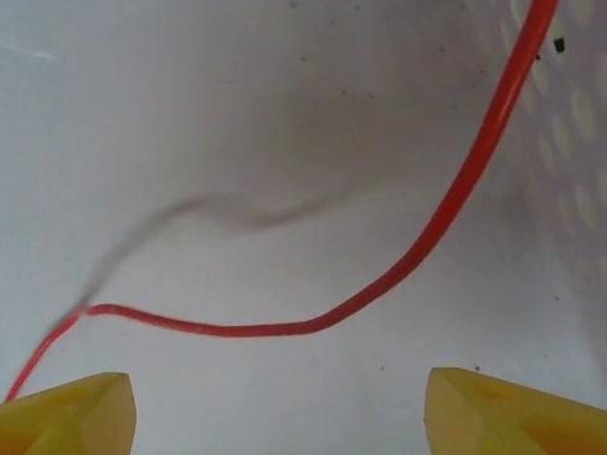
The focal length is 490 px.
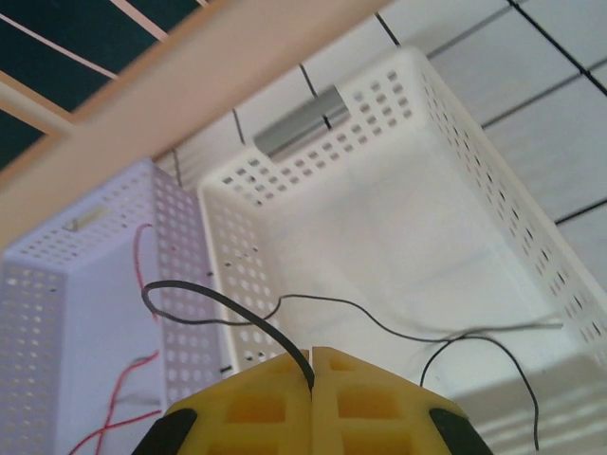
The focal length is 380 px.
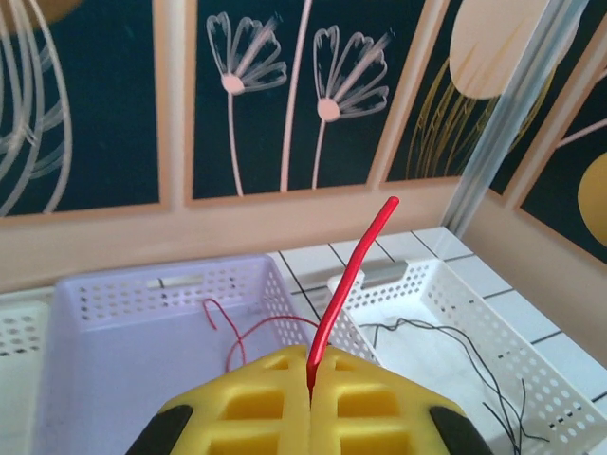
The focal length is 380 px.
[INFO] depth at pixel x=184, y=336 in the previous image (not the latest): 318 mm
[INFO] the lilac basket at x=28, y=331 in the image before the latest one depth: 438 mm
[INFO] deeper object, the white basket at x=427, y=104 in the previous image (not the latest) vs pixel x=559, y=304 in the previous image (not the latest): the white basket at x=427, y=104 in the previous image (not the latest)
